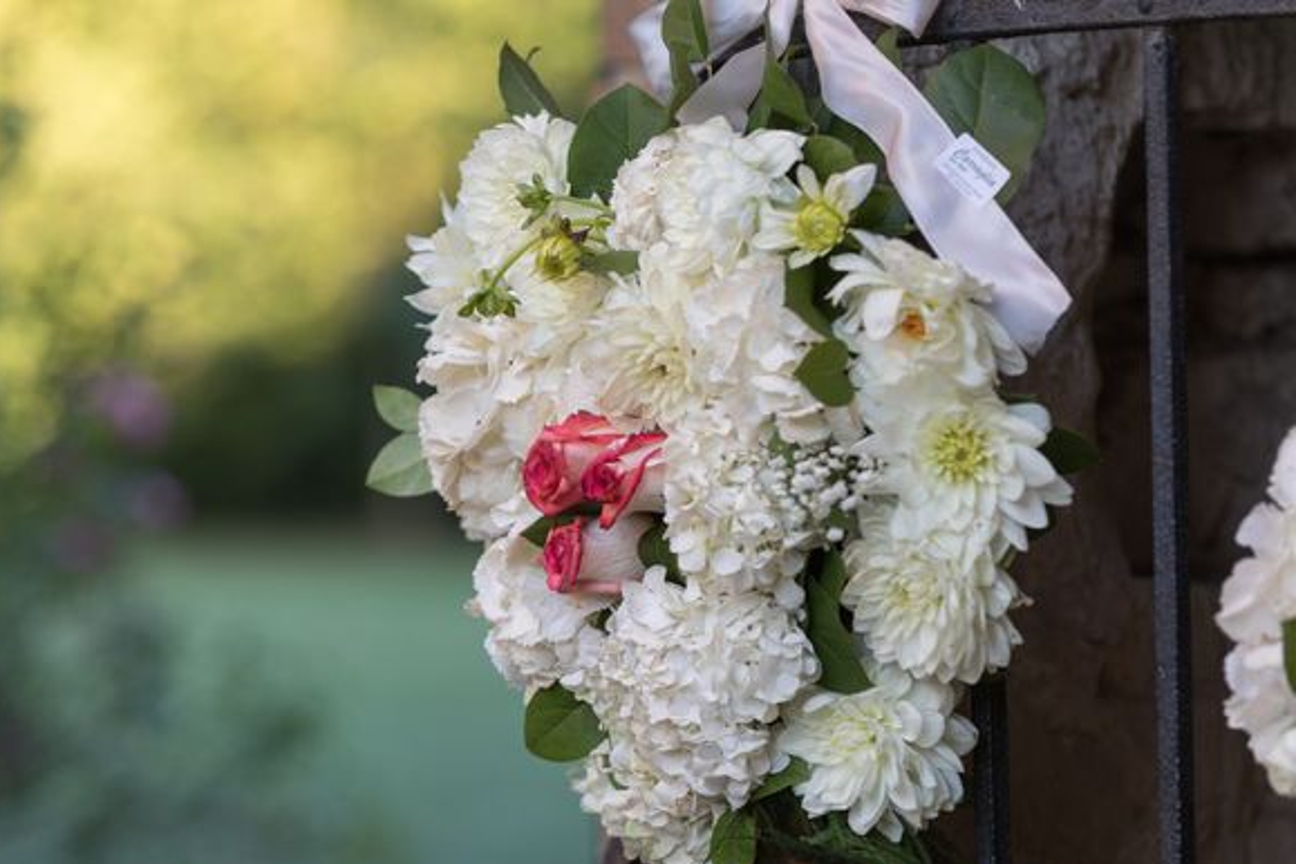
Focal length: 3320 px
* **the spot at 952,435 range from camera:** 161 cm
* **distance from the green leaf at 992,106 to the pink rose bud at 594,556:** 31 cm
* **true distance the spot at 952,435 to the spot at 697,710:** 19 cm
* **lens-to-pink rose bud at 594,556 distance:** 172 cm
